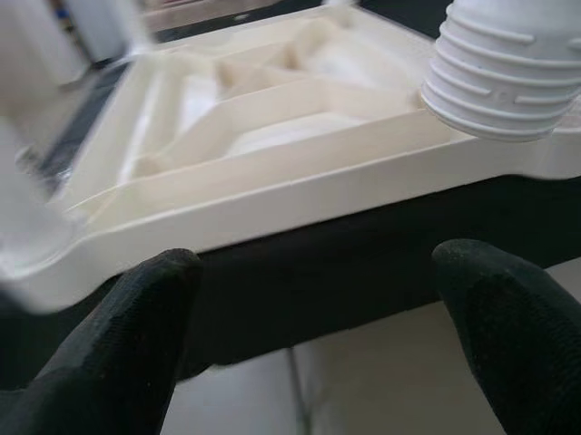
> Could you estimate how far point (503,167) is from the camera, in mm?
roughly 225 mm
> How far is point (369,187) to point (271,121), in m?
roughly 0.139 m
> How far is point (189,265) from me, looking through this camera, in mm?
roughly 90 mm
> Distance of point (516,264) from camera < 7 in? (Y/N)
Y
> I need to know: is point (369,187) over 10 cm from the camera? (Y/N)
Y
